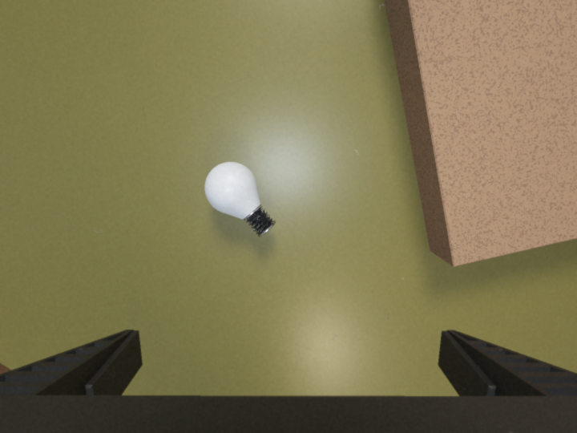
Between the surface at 38,263 and the bulb at pixel 237,195, which is further from where the shot was taken?
The surface at 38,263
Is the surface at 54,281 set back farther from the camera than the box at pixel 490,121? Write 1 for yes and 0 for no.
1
Let me know the depth of the surface at 308,319.
25.2 centimeters
Estimate the camera's range to the surface at 96,111.
22.5 centimeters
